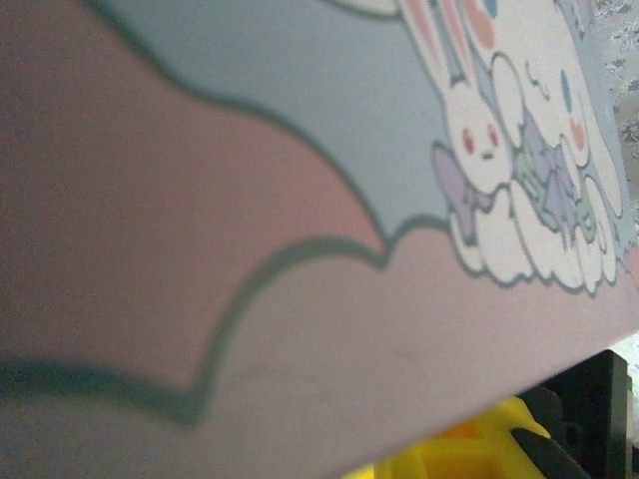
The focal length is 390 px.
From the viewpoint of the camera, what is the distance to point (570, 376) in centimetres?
13.6

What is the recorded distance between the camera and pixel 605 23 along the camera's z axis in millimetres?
481

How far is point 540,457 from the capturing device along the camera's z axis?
5.7cm

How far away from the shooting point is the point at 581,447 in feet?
0.40
